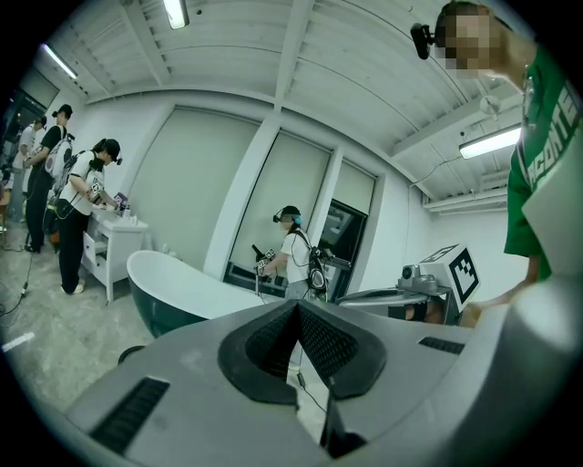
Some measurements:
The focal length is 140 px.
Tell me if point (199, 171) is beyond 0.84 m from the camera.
yes
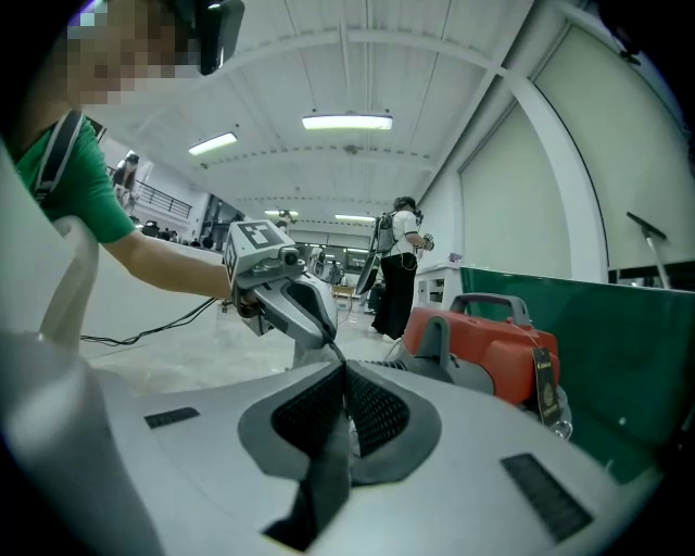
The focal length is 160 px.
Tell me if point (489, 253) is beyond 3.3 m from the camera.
no
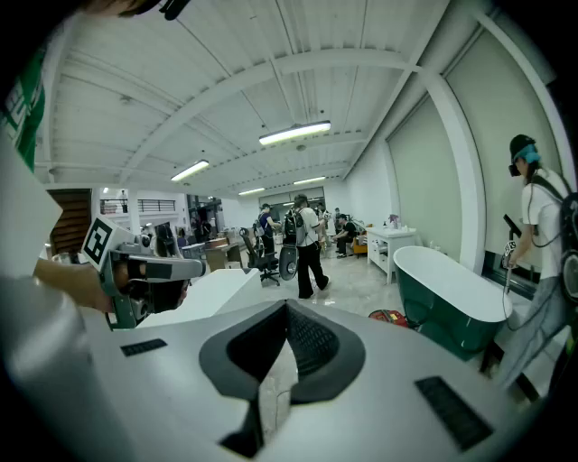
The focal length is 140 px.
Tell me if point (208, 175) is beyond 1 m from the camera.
yes
